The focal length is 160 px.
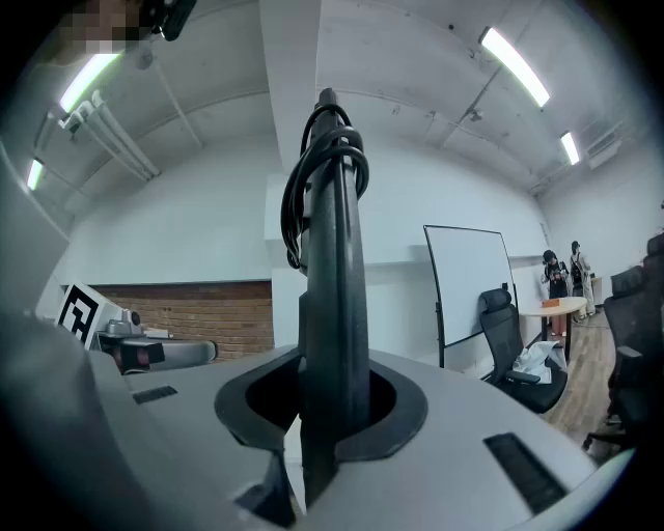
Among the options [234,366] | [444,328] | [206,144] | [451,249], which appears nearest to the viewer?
[234,366]

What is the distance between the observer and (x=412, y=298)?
4.052 feet

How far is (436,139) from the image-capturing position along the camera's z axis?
1.510m

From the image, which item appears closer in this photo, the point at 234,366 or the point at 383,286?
the point at 234,366

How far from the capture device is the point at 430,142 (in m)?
1.574

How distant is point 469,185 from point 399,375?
8.338ft

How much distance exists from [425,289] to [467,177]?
1.740m

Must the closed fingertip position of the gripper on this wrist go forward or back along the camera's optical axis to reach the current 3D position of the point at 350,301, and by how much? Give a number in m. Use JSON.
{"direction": "back", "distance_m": 0.033}

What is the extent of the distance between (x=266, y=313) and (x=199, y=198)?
120.5cm

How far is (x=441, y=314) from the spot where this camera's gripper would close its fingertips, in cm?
113.9

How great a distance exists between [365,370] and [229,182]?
1.666m

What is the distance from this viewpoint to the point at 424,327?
118.8cm

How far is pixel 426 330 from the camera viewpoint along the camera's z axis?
1183mm

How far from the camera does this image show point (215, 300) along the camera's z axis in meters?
1.079

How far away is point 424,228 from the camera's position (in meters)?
1.065

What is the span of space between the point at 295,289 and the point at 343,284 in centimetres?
95.2

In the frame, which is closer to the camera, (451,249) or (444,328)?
(444,328)

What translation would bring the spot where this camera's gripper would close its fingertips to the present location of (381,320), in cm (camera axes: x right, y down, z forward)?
(40.0, 38.1, 106.8)

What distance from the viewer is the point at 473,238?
111.9cm

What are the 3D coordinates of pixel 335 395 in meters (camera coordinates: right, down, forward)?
(0.002, 0.062, 0.063)

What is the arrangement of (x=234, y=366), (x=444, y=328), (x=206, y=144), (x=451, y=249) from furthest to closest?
(x=206, y=144) > (x=451, y=249) > (x=444, y=328) > (x=234, y=366)

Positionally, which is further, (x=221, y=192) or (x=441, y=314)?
(x=221, y=192)

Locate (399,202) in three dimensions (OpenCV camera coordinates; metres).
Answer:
(0.606, -0.563, 1.274)

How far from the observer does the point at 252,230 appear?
43.14 inches

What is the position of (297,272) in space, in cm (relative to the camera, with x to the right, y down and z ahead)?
(-22.4, 4.0, 101.2)

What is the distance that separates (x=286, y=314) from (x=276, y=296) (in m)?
0.137

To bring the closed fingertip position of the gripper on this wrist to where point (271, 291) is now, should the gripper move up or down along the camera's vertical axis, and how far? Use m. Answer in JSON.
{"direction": "down", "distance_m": 0.143}
